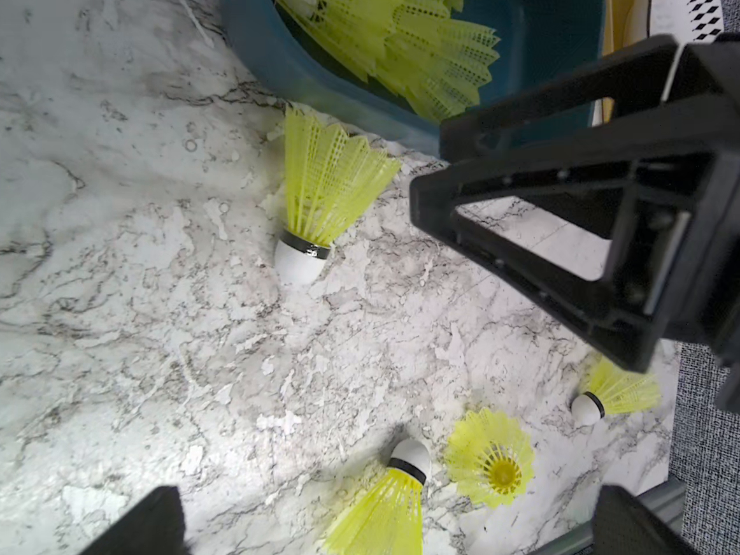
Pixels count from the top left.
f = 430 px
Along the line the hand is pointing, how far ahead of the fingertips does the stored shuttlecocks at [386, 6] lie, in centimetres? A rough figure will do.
17 centimetres.
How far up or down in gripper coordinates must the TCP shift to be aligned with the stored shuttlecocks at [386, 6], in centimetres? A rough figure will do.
Up by 10 centimetres.
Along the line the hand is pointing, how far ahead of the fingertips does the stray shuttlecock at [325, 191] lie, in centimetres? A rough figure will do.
13 centimetres.
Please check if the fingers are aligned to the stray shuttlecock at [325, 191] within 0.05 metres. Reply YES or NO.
YES.
